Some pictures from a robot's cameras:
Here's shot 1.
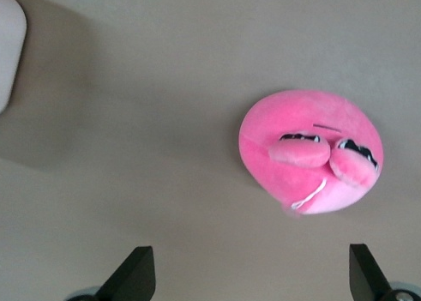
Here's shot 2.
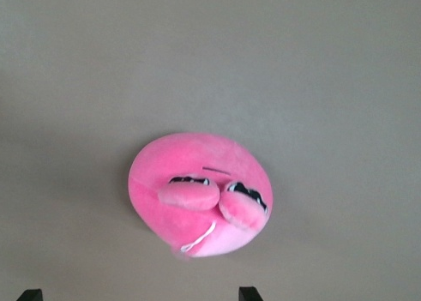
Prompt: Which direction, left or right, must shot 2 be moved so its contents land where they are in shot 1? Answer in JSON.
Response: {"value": "right"}

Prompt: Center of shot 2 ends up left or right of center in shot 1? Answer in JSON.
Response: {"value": "right"}

